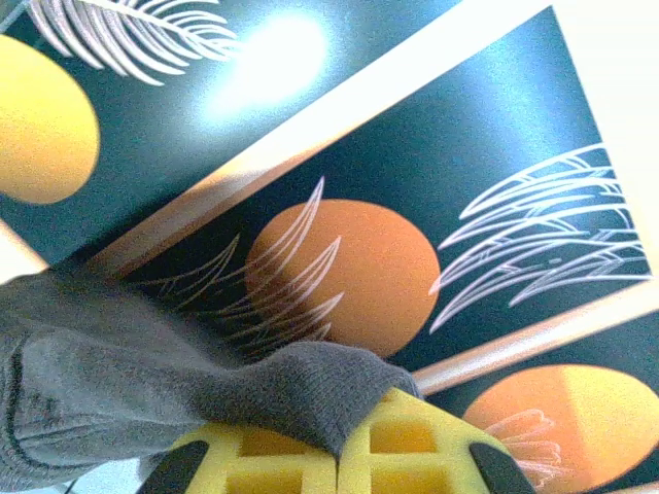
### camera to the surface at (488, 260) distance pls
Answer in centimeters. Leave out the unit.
45.1

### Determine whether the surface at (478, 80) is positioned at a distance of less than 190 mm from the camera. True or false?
false

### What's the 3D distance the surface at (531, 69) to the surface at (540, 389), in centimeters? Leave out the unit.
39.5

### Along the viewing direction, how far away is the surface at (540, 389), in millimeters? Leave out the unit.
528

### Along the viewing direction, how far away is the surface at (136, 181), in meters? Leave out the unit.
0.448

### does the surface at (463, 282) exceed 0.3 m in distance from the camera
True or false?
true

